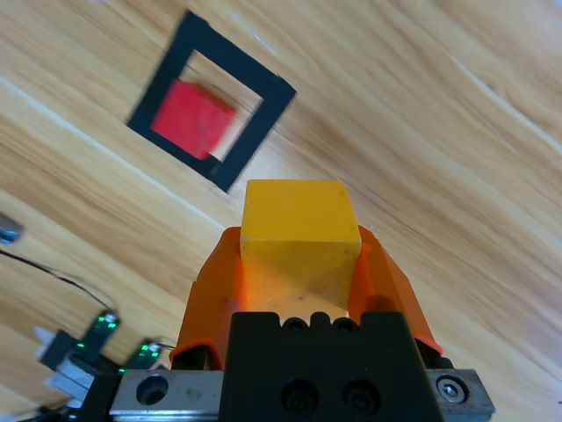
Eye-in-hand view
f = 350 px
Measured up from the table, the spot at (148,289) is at 0.0 centimetres.
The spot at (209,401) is 23.1 centimetres above the table.
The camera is 28.7 centimetres above the table.
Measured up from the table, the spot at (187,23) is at 0.0 centimetres.
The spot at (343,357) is 22.8 centimetres above the table.
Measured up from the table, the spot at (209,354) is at 21.6 centimetres.
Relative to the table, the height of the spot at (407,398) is 23.6 centimetres.
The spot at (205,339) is 21.4 centimetres above the table.
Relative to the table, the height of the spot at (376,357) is 22.8 centimetres.
